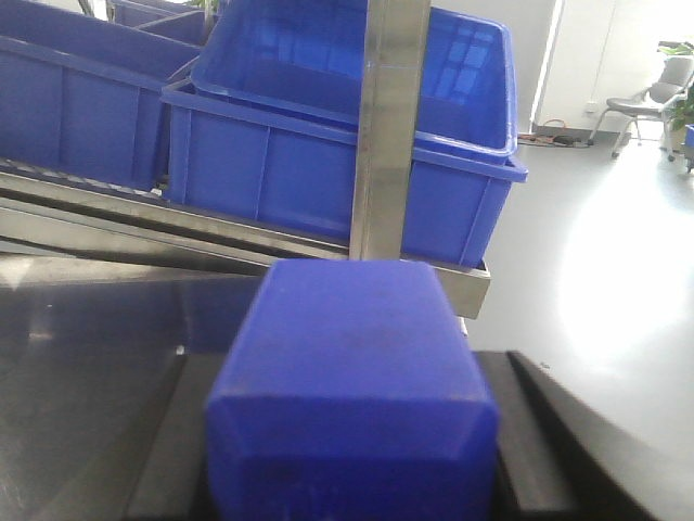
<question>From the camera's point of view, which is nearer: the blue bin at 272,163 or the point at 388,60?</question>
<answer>point at 388,60</answer>
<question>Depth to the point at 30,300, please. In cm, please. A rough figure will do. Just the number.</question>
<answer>58</answer>
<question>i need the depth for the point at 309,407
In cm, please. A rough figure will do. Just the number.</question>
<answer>8</answer>
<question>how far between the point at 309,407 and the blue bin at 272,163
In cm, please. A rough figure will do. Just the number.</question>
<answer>63</answer>
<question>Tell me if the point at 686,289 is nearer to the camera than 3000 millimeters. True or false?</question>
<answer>True.</answer>
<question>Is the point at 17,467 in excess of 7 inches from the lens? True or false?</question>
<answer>True.</answer>
